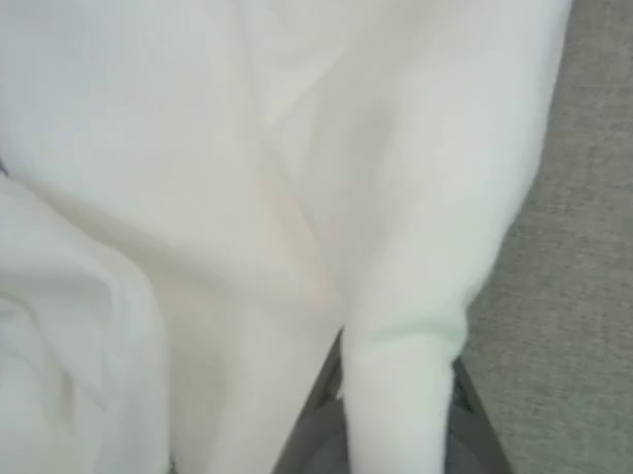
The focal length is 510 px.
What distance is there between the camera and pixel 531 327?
3.98 inches

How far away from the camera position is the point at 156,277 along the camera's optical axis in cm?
13.1

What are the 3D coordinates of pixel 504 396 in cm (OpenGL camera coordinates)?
(3.9, -3.3, -10.0)

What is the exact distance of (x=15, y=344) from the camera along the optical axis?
0.449ft

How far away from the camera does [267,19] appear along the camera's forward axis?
133 mm

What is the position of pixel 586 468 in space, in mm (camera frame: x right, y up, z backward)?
(53, -45, -91)

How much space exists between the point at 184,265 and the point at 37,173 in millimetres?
48

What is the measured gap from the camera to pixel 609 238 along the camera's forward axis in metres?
0.100

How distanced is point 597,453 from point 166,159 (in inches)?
4.72

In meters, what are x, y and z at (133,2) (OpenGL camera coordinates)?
(-0.047, 0.060, -0.141)

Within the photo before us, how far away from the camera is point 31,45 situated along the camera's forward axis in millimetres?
148

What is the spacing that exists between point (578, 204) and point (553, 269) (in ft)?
0.049

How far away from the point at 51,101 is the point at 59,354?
0.066 m

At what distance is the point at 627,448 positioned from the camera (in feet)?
0.292

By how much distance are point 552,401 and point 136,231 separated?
106 mm

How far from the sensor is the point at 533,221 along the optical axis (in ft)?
0.349

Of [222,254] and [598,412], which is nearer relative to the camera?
[598,412]

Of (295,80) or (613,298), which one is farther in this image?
(295,80)

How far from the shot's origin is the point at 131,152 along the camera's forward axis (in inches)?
5.41

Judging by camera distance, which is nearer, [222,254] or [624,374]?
[624,374]
